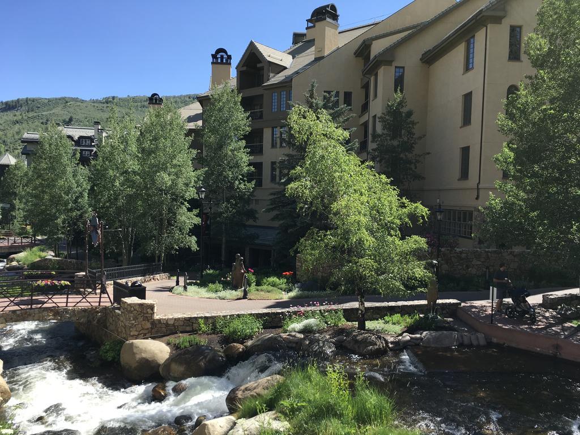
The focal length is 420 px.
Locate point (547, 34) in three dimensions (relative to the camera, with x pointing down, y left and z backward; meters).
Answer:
(-5.94, -8.36, -13.68)

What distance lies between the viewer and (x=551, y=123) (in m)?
13.3

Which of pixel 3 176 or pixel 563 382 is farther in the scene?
pixel 3 176

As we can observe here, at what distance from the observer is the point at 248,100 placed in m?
38.0

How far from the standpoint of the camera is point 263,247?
30.8 m

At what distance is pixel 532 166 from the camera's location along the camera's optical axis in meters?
13.9

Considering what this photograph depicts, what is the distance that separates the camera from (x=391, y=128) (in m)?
25.7

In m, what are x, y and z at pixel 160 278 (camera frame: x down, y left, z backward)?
(3.50, 7.41, -24.06)

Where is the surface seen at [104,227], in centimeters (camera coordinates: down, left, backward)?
(68, 1195, -2720)

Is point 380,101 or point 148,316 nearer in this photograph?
point 148,316

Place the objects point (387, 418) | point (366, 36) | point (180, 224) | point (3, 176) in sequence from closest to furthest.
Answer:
point (387, 418), point (180, 224), point (366, 36), point (3, 176)

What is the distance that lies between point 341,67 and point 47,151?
22.7 metres

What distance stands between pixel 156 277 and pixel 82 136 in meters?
62.5

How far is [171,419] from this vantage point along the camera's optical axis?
10320mm

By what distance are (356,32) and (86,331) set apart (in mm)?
33680

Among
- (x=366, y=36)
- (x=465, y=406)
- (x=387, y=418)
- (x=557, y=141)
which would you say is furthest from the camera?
(x=366, y=36)

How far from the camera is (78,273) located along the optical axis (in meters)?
20.1

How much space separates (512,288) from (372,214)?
719cm

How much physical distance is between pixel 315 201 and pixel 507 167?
778cm

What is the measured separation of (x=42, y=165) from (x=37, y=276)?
8673 mm

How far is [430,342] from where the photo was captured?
13484 mm

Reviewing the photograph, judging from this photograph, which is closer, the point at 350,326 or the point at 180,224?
the point at 350,326

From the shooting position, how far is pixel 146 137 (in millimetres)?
24672
